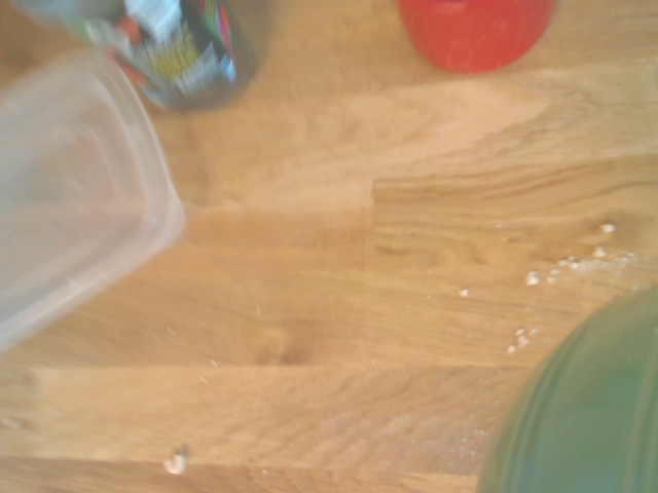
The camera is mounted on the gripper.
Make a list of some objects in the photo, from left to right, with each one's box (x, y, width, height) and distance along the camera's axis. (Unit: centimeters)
1. clear plastic container: [0, 50, 185, 299], 39.0 cm
2. white crumb: [163, 450, 25, 25], 33.5 cm
3. red cup: [398, 0, 156, 73], 30.8 cm
4. white crumb: [525, 271, 15, 15], 30.9 cm

